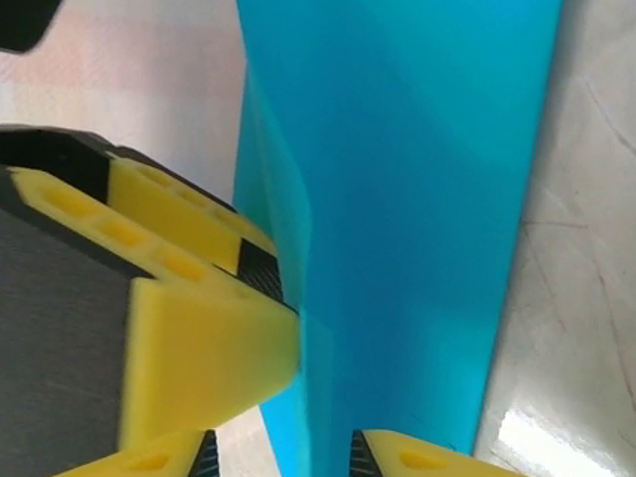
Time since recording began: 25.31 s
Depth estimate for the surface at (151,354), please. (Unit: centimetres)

9.3

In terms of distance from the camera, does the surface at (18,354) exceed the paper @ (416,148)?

no

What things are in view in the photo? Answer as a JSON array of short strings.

["blue folded sheet", "yellow and black gripper", "pale marble-like surface", "pale checked surface"]

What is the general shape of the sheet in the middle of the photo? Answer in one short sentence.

It is a long, flat strip with a fold along one side.

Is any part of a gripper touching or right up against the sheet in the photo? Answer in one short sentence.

Yes, a gripper is right up against the sheet.

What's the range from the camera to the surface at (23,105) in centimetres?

36.0

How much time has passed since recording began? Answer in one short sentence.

25.31 s have passed since recording began.

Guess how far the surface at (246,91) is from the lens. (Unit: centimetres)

16.6

